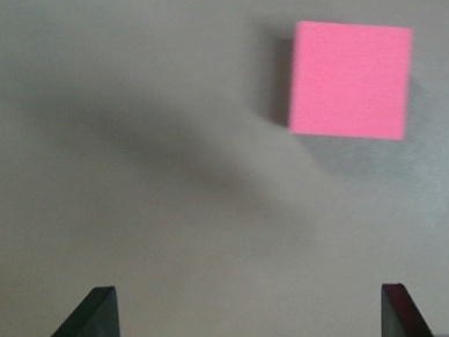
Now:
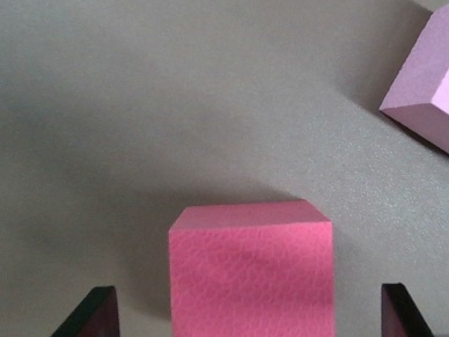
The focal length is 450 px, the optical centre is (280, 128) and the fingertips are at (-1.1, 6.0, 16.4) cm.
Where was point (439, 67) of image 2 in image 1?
out of view
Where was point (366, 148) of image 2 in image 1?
[433, 12]
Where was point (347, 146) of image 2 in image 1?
[419, 8]
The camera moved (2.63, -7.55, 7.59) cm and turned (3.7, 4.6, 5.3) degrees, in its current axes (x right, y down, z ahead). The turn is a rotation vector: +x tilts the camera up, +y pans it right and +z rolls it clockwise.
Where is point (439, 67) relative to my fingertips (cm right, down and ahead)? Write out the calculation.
Match in image 1: out of view, so can't triangulate
Estimated depth ≈ 18.2 cm
Right of the camera = (x − centre x) × depth / focal length = (439 − 280) × 18.2 / 450 = 6.4 cm
Down from the camera = (y − centre y) × depth / focal length = (67 − 128) × 18.2 / 450 = -2.5 cm
Offset = (right, down, depth) − fingertips = (6.4, -2.5, 18.2) − (-1.1, 6.0, 16.4) = (7.5, -8.5, 1.8) cm
Would the fingertips close on that exact spot? no
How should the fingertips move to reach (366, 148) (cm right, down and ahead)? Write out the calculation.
Match in image 1: (433, 12)
Lens distortion: small
With the camera's turn undone = (433, 12) rotated by (-3.7, -4.6, -5.3) degrees = (382, 33)
Shift in y = 33 − 148 = -115 px
Pixels from centre = 33 − 128 = -95 px
Depth = (focal length × move down − pixels from centre × move ahead) / shift = (450 × (-7.55) − (-95) × 7.59) / (-115) = (-3397.5 − (-721.05)) / (-115) = -2676.45 / (-115) = 23.3 cm
Right of the camera = (x − centre x) × depth / focal length = (366 − 280) × 23.3 / 450 = 4.5 cm
Down from the camera = (y − centre y) × depth / focal length = (148 − 128) × 23.3 / 450 = 1.0 cm
Offset = (right, down, depth) − fingertips = (4.5, 1.0, 23.3) − (-1.1, 6.0, 16.4) = (5.6, -5.0, 6.9) cm
Would the fingertips close on that exact spot? no
